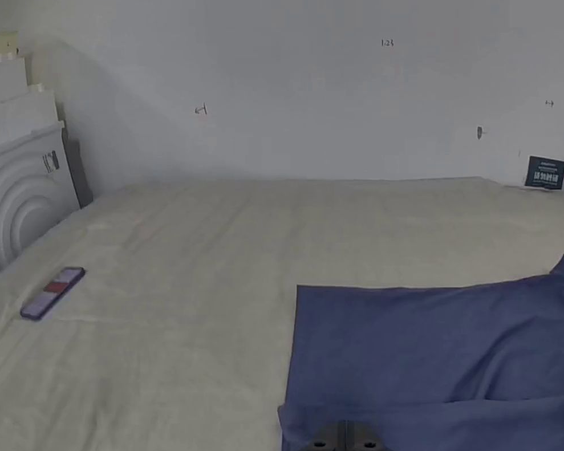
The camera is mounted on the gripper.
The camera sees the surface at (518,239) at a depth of 57.8 centimeters.
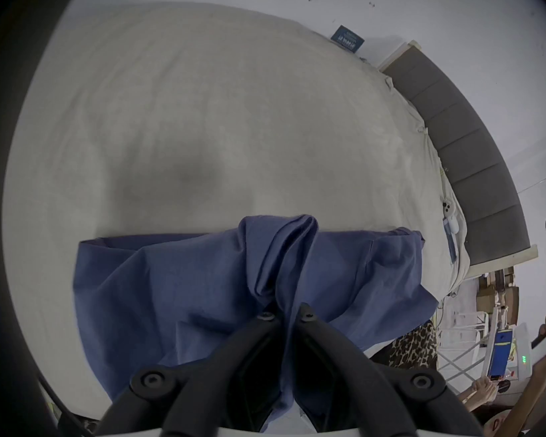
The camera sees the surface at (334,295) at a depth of 17.3 centimeters.
